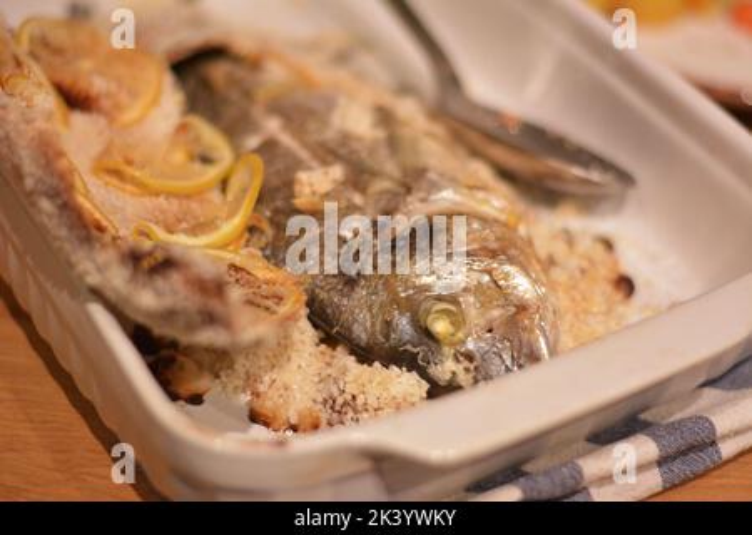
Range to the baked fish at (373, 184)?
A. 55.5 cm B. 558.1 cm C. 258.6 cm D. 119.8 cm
A
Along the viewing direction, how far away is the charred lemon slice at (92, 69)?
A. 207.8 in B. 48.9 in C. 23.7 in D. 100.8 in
C
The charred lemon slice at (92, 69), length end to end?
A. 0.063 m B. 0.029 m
A
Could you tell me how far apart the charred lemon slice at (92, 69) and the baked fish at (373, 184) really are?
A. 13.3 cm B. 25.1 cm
A
